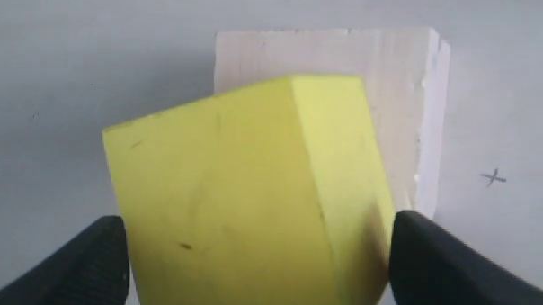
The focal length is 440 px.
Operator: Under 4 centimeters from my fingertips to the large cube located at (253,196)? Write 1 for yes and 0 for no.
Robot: 1
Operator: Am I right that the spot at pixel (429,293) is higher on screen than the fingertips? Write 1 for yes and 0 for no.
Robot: 0
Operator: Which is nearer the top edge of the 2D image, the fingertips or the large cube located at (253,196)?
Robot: the large cube located at (253,196)
